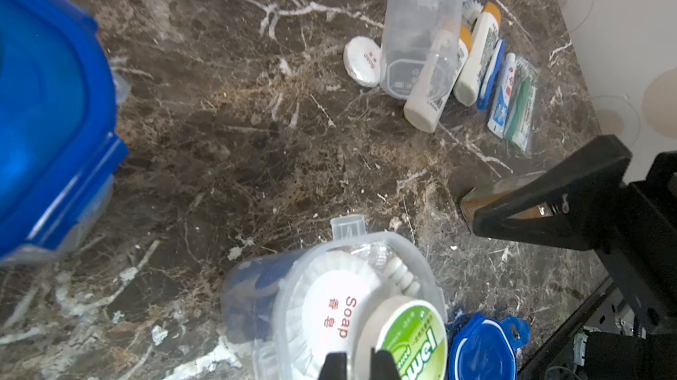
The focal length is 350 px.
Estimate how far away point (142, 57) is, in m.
0.244
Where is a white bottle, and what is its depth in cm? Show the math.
Pixel: (485, 30)
Edge pixels: (462, 103), (495, 5)
Span in pixels = √((495 − 462)² + (103 − 5)²) = 103 px
Actual span ≈ 12.5 cm
Depth = focal length × actual span ÷ span in pixels = 350 × 12.5 ÷ 103 = 42.5 cm
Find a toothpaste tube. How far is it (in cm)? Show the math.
Pixel: (506, 78)
Edge pixels: (494, 134), (512, 53)
Span in pixels = √((512 − 494)² + (134 − 53)²) = 83 px
Actual span ≈ 10.6 cm
Depth = focal length × actual span ÷ span in pixels = 350 × 10.6 ÷ 83 = 44.7 cm
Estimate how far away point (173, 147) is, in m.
0.243
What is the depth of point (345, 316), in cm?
13.5
